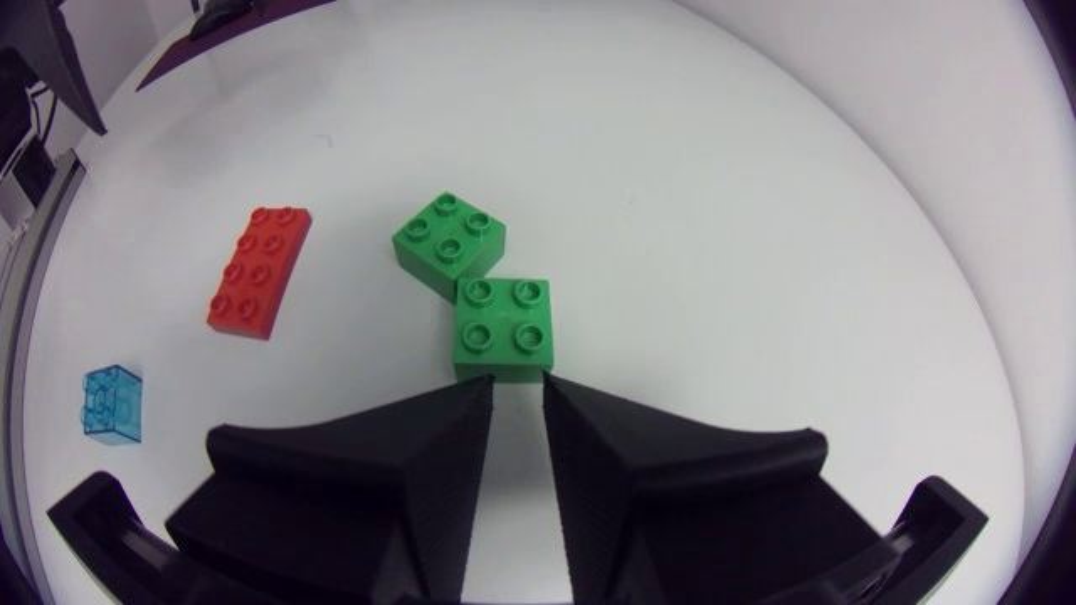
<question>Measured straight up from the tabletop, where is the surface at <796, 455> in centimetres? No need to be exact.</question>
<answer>about 9cm</answer>
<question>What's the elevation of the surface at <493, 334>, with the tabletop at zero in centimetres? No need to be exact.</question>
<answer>about 2cm</answer>
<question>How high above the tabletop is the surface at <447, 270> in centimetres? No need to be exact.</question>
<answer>about 2cm</answer>
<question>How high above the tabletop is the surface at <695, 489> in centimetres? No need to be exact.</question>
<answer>about 9cm</answer>
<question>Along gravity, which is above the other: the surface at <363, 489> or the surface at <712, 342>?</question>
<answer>the surface at <363, 489></answer>
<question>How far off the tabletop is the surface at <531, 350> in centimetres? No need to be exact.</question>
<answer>about 2cm</answer>
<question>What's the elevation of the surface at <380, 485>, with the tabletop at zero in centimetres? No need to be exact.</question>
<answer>about 8cm</answer>
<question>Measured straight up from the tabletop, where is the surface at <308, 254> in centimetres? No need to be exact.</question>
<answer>about 0cm</answer>
